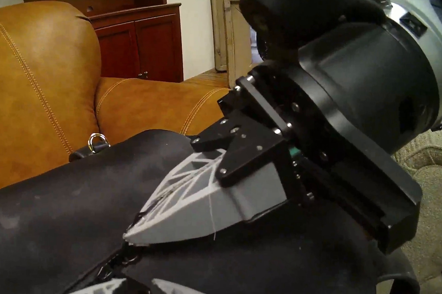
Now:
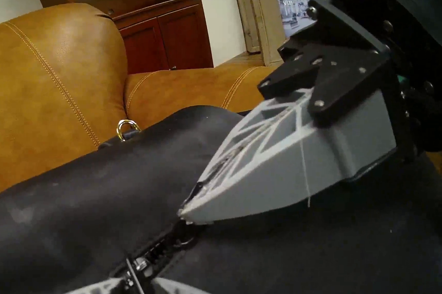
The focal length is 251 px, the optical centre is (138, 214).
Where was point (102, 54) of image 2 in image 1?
[78, 56]
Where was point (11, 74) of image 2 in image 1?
out of view
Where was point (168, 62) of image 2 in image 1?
[140, 67]
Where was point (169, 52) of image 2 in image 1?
[143, 57]
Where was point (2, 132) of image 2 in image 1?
out of view
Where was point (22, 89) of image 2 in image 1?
out of view
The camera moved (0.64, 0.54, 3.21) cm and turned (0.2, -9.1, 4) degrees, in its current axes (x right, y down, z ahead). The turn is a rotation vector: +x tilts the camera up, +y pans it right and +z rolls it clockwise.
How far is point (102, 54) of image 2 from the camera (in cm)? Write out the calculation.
In image 1: (78, 56)
Lens distortion: too large to triangulate
Depth by eye ~ 58.2 cm
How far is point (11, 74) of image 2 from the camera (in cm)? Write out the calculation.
In image 1: out of view, so can't triangulate
Depth by eye ~ 46.9 cm
